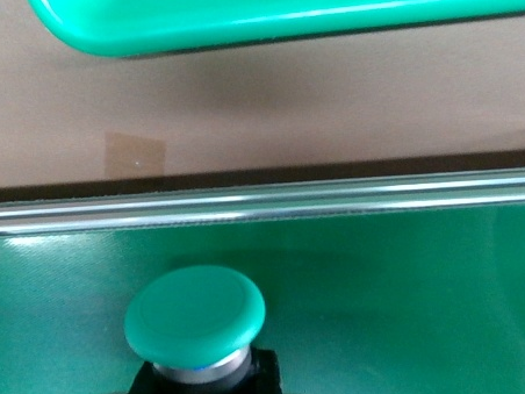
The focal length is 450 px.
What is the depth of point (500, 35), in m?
0.18
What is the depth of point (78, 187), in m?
0.23
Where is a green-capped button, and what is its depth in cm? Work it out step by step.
Position in the image: (201, 312)
Endpoints: (133, 347), (254, 286)
Apparent span = sqrt((254 - 133)^2 + (347 - 286)^2) = 136 px
True span: about 4.0 cm
Distance from the camera = focal length * true span / apparent span = 450 * 4.0 / 136 = 13.2 cm
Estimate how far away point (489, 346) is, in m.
0.16
